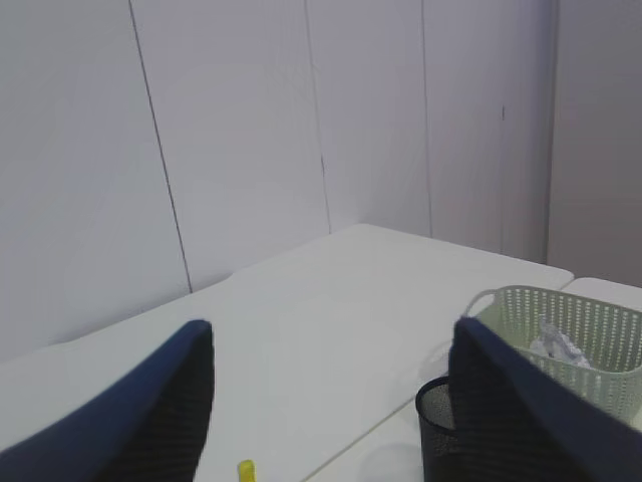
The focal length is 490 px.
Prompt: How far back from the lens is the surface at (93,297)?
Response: Estimated at 94.4 cm.

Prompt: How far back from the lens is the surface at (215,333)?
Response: Estimated at 87.3 cm.

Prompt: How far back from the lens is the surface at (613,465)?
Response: Estimated at 6.4 cm.

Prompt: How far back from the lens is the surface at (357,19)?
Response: Estimated at 120.5 cm.

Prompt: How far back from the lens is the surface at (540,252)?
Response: Estimated at 212.6 cm.

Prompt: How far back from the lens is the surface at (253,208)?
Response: Estimated at 112.9 cm.

